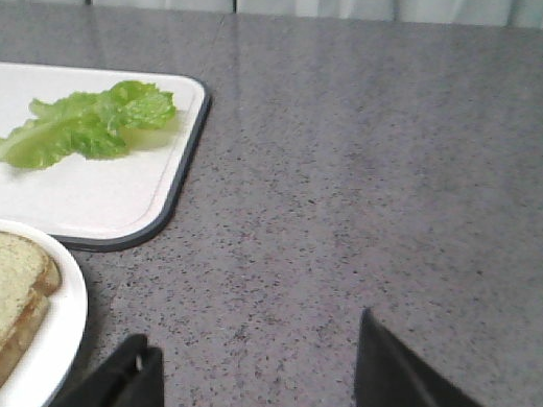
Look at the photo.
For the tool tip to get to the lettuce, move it 14.1 centimetres left, 0.0 centimetres up and 33.6 centimetres forward.
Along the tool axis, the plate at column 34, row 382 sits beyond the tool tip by 13.2 centimetres.
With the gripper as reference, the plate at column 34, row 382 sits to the left.
